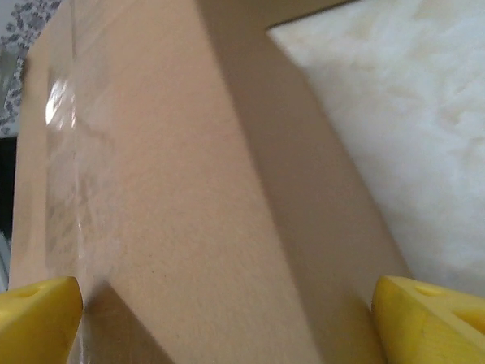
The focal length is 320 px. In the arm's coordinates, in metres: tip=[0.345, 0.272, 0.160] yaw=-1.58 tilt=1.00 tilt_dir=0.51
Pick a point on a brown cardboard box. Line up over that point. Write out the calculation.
Brown cardboard box: at (189, 183)
Where the gripper would land: (227, 293)
Offset right in the picture ~ 0.001 m
Offset up in the picture ~ 0.029 m
Picture right, in the arm's axes = (cos(yaw), sin(yaw)) = (cos(-1.58), sin(-1.58)) = (-0.009, -1.000)
Picture up, in the arm's axes = (-sin(yaw), cos(yaw)) = (1.000, -0.009)
Move = offset right * picture right + offset up * picture up = 0.001 * (-0.009, -1.000) + 0.029 * (1.000, -0.009) = (0.029, -0.001) m
Goal = tip + move = (0.345, 0.272) + (0.029, -0.001) = (0.374, 0.271) m
Length of the move = sqrt(0.029**2 + (-0.001)**2) = 0.029 m
Lined up before the move (within 0.02 m)? 0.029 >= 0.02, so no
